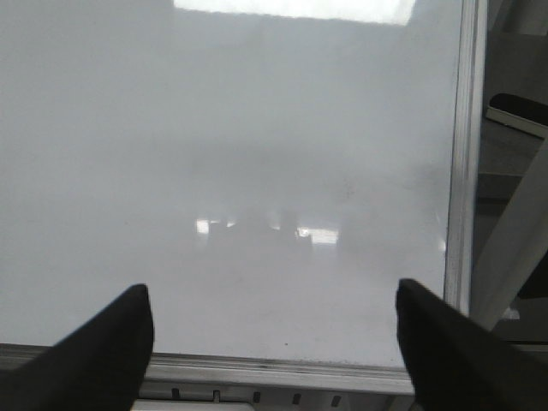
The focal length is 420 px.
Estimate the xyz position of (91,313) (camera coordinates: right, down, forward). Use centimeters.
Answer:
(-13.4, 8.4, 30.4)

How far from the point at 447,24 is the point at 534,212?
0.154 metres

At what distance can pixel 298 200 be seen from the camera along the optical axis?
0.313 m

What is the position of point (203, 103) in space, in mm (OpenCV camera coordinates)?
(-54, -69, 309)

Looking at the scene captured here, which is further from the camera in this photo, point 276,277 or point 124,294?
point 276,277

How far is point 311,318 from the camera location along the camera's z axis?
31.3 cm

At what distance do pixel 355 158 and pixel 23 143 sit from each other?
0.240 metres

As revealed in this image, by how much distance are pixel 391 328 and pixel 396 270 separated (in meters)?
0.044

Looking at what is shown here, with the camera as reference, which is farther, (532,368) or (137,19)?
(137,19)

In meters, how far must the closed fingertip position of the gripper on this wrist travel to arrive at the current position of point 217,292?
0.201

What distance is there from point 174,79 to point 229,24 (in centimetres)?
5.7

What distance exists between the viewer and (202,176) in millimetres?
309

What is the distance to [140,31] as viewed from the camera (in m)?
0.305

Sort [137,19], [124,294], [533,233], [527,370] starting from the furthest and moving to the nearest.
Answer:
1. [137,19]
2. [533,233]
3. [124,294]
4. [527,370]

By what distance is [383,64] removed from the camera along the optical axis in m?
0.316

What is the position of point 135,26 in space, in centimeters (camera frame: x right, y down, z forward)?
(-10.2, -12.3, 30.5)

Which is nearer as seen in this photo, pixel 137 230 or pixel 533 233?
pixel 533 233

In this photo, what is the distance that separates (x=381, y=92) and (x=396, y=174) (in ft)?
0.204

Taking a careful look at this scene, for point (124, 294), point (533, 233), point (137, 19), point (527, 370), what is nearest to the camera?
point (527, 370)

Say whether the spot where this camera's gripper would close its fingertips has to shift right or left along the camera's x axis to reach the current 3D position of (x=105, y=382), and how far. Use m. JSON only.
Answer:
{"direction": "left", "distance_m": 0.034}

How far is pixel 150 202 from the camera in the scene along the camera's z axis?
1.006 ft

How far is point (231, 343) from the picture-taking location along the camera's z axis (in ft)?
1.015

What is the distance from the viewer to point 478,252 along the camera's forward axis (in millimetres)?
332

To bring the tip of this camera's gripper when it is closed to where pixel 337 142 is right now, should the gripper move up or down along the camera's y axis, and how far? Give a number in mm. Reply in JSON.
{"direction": "up", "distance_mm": 72}

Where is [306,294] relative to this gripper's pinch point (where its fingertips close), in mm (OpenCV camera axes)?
(21, 41, 196)

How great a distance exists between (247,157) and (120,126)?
0.095 m

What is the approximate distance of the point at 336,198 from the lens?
31.5 cm
